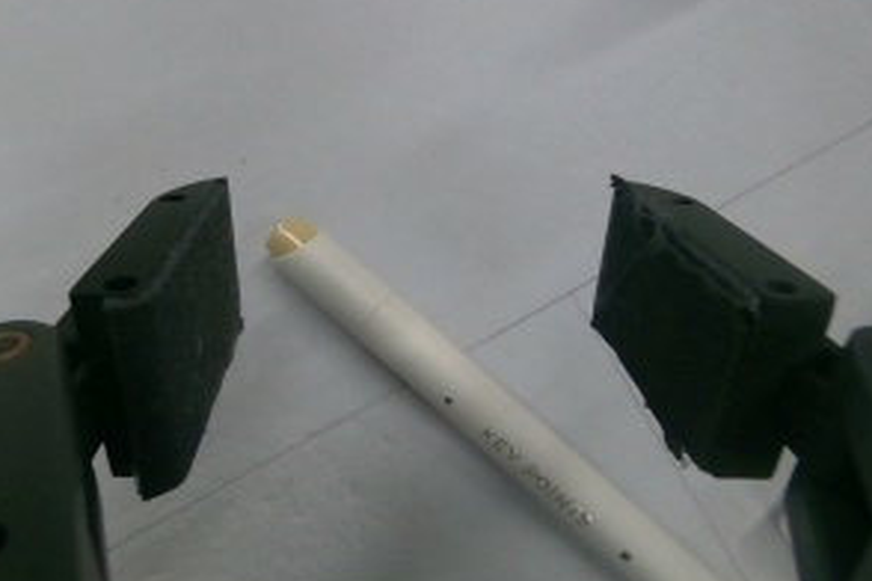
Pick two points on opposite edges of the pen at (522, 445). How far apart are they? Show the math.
Real span ≈ 1.2 cm
Edges: (502, 469), (541, 424)
Apparent span = √((541 − 502)² + (469 − 424)²) = 60 px
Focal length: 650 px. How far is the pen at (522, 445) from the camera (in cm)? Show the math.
Distance = focal length × real span ÷ apparent span = 650 × 1.2 ÷ 60 = 13.0 cm
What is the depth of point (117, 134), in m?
0.149
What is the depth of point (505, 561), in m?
0.137
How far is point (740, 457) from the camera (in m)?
0.084
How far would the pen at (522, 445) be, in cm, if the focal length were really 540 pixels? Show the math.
Distance = focal length × real span ÷ apparent span = 540 × 1.2 ÷ 60 = 10.8 cm
